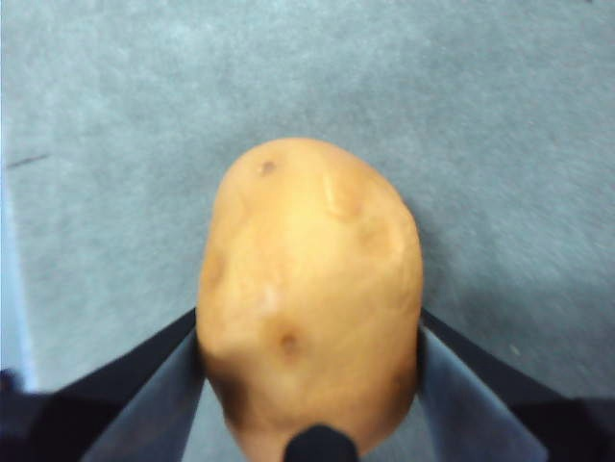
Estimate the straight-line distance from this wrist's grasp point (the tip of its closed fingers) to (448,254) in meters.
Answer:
0.05

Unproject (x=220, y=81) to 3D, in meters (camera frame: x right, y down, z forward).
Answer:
(-0.038, -0.060, 0.176)

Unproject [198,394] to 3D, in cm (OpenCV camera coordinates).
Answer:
(-3.0, 4.3, 11.3)

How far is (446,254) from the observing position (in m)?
0.15

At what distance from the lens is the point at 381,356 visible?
0.09 metres

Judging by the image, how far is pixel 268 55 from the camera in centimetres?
17.6

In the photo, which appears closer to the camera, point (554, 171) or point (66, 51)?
point (554, 171)

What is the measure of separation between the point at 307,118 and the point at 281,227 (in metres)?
0.09

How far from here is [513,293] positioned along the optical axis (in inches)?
5.70

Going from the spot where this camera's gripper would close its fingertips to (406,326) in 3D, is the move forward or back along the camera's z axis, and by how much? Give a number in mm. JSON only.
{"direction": "back", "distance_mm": 35}

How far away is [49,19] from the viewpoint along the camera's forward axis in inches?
7.62

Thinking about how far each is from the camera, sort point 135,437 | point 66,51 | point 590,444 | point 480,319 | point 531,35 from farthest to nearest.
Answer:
point 66,51 > point 531,35 > point 480,319 > point 135,437 > point 590,444

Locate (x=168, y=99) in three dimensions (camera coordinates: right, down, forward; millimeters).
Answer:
(-60, -53, 177)

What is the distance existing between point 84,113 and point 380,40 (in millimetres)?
124

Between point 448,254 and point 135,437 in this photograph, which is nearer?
point 135,437

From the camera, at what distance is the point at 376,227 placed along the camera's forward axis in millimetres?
97

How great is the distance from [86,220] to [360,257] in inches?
4.92

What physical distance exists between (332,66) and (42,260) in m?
0.14

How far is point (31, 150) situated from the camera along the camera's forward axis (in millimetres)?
179

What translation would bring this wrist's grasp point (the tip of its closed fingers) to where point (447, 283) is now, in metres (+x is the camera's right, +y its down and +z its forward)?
(0.045, -0.008, 0.014)

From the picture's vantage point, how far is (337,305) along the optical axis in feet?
0.29

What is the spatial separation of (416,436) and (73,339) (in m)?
0.12

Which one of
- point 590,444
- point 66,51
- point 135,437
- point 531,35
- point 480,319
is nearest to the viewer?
point 590,444

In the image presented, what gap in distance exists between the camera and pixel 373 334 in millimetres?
91

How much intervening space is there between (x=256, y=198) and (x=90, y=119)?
11.8cm

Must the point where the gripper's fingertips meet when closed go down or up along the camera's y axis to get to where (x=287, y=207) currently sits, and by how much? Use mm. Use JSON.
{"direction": "up", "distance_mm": 31}
